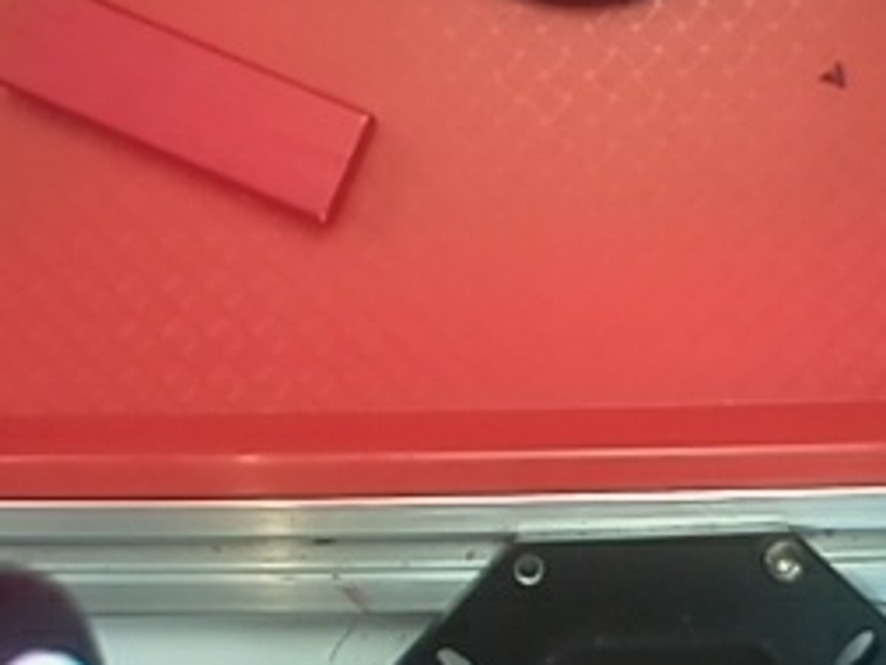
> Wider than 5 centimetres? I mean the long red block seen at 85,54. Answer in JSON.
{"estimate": false}
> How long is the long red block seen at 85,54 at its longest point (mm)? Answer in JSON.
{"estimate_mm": 90}
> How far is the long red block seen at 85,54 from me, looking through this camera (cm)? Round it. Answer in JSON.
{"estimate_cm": 28}
